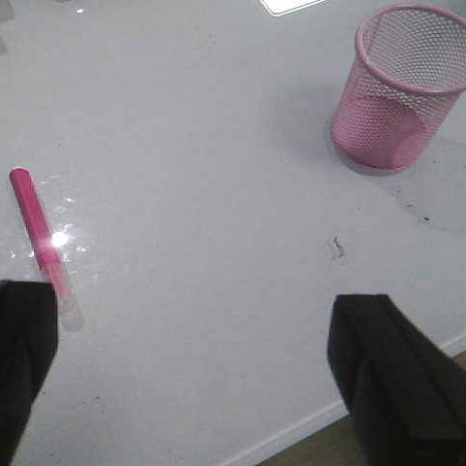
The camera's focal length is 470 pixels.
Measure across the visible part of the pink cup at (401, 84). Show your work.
Actual size ≈ 7.8 cm
Opposite edges: (356, 50), (444, 117)
Apparent size = √((444 - 356)² + (117 - 50)²) = 111 px
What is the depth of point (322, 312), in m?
0.343
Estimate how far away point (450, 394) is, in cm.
7.6
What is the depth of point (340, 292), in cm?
34.9
